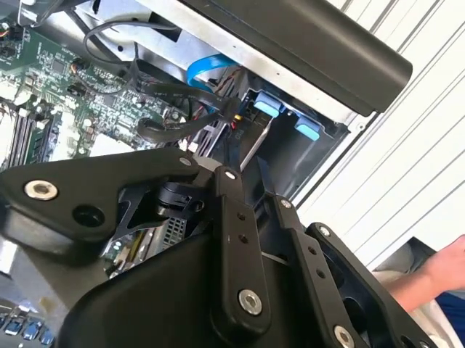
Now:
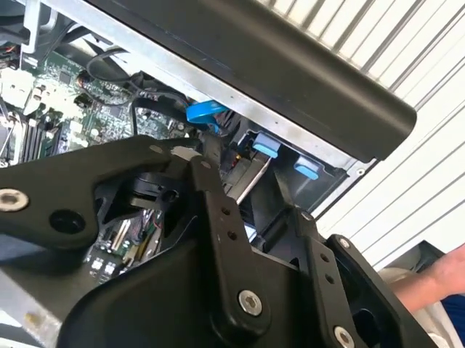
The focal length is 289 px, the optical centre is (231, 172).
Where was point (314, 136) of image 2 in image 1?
[315, 88]
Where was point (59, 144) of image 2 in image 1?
[50, 137]
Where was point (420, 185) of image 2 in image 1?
[411, 173]
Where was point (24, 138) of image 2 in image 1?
[13, 129]
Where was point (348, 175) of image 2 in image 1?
[349, 131]
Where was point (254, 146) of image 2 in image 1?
[255, 104]
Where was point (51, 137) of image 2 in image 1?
[41, 128]
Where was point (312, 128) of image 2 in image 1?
[313, 79]
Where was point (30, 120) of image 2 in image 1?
[21, 110]
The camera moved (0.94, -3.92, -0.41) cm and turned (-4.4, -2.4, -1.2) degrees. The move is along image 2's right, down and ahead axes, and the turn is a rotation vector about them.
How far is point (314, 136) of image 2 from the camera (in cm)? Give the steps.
In image 1: (315, 88)
Lens distortion: small
With the camera's turn undone = (315, 88) rotated by (4.4, 2.4, 1.2) degrees = (333, 64)
Disparity in y = 64 - 136 = -72 px
Pixels from centre = 64 - 172 = -108 px
Depth = (focal length * move down - pixels from centre * move ahead) / disparity = (289 * (-3.92) - (-108) * (-0.41)) / (-72) = (-1132.88 - 44.28) / (-72) = -1177.16 / (-72) = 16.3 cm
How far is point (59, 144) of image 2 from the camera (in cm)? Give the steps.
In image 1: (50, 137)
Lens distortion: small
With the camera's turn undone = (50, 137) rotated by (4.4, 2.4, 1.2) degrees = (65, 112)
Disparity in y = 112 - 144 = -32 px
Pixels from centre = 112 - 172 = -60 px
Depth = (focal length * move down - pixels from centre * move ahead) / disparity = (289 * (-3.92) - (-60) * (-0.41)) / (-32) = (-1132.88 - 24.6) / (-32) = -1157.48 / (-32) = 36.2 cm
